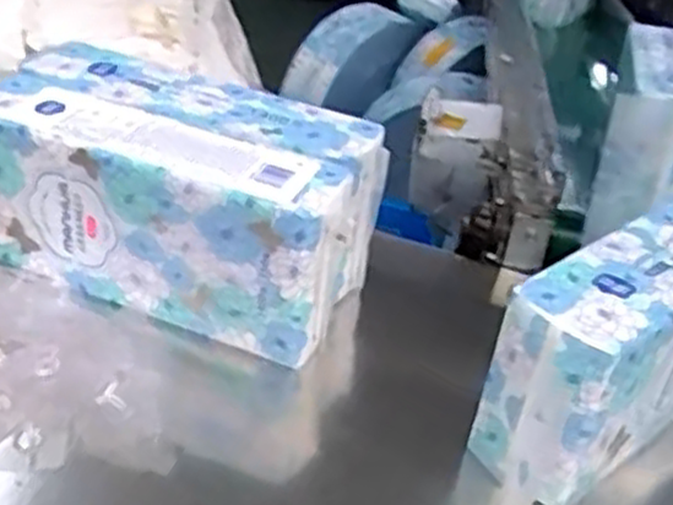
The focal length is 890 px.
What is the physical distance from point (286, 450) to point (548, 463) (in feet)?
0.879

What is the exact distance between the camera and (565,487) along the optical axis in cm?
65.0

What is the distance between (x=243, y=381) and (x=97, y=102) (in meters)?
0.274

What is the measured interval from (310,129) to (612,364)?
1.063ft

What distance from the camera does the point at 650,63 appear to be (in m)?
0.916

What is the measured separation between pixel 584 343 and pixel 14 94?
504 millimetres

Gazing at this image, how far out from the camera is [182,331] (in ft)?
2.576

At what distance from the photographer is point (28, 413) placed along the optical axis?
0.683 meters

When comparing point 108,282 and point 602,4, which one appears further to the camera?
point 602,4

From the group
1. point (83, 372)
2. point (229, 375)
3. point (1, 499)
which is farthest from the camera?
point (229, 375)

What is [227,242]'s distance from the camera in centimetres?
70.8

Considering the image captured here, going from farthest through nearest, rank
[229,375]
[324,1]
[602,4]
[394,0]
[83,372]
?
[324,1] > [394,0] > [602,4] > [229,375] > [83,372]

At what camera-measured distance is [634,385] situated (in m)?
0.630

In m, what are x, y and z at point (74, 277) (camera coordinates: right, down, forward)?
(-0.236, 0.023, 0.792)

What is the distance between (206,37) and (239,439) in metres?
1.463

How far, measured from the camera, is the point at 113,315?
0.800m

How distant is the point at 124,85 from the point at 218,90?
0.272ft

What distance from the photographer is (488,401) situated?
2.206 feet

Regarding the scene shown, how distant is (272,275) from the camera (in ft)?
2.306

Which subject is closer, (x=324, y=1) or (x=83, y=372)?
(x=83, y=372)

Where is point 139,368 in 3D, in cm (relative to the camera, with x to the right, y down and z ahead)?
(-16.2, 9.5, 72.4)

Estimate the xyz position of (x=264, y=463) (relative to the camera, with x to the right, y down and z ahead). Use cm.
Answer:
(-6.9, 20.0, 84.2)

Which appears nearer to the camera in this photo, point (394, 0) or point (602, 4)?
point (602, 4)
